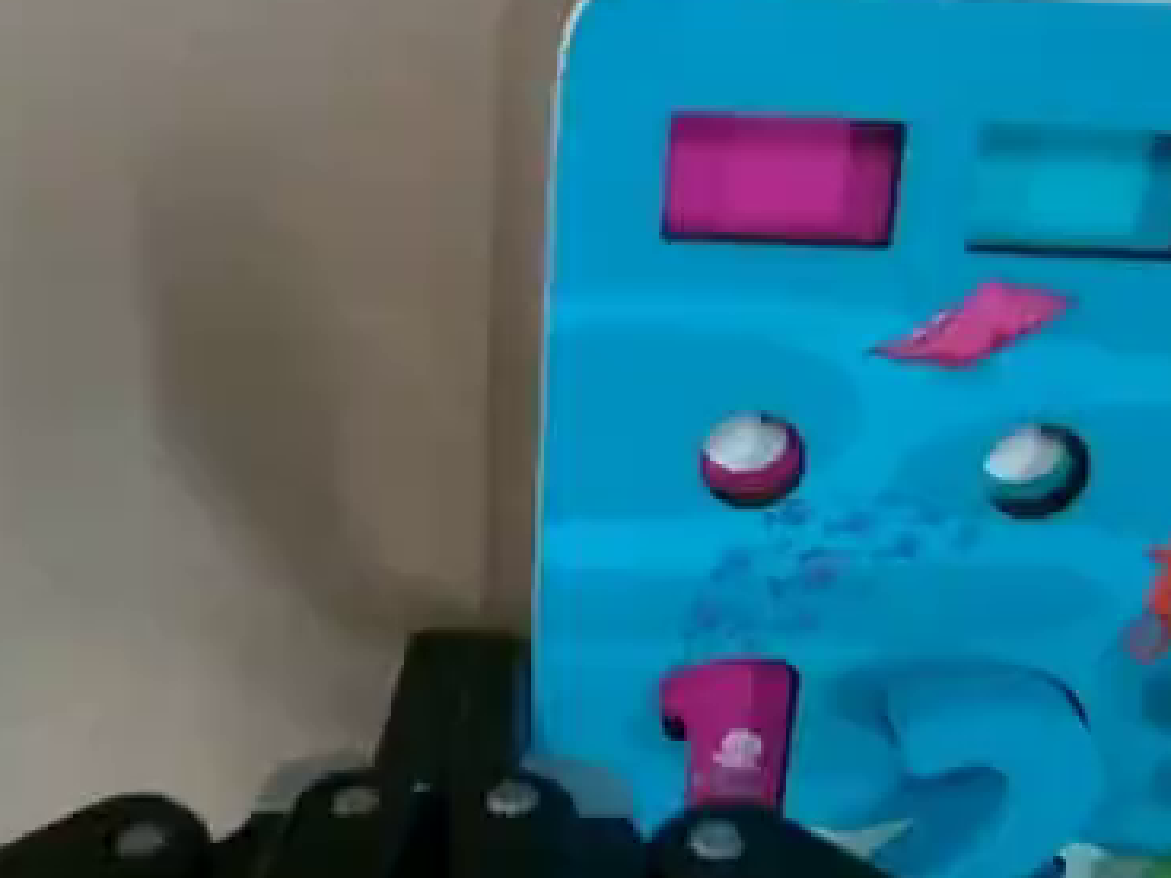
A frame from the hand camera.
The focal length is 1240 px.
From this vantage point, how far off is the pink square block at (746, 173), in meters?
roughly 0.129 m
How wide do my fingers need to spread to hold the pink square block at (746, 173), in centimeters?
roughly 1.3 cm
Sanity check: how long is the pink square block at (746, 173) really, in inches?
roughly 0.9 in
